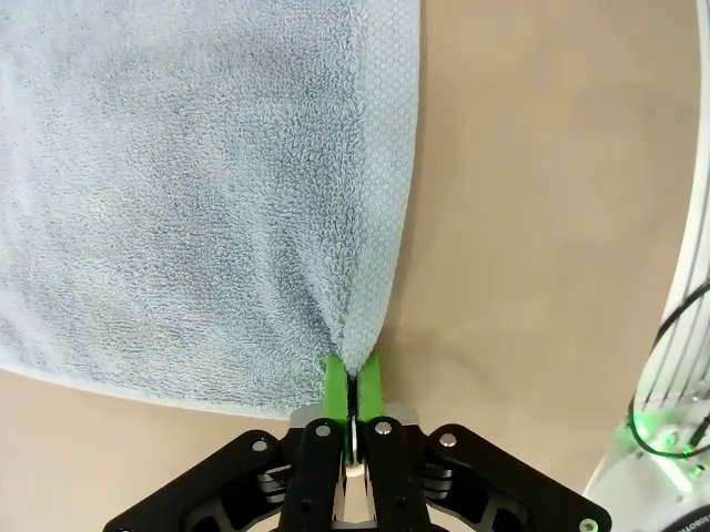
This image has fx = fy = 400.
The surface at (77,64): how much farther than the surface at (408,482)? (in cm)
2.5

Measure the straight-line distance from the surface at (459,171) to the surface at (275,232). (in cm)
6.5

which one is more distant the surface at (549,505) or the surface at (469,115)
surface at (469,115)

What is the distance between the camera and the surface at (275,232)? (in cm)
13.5

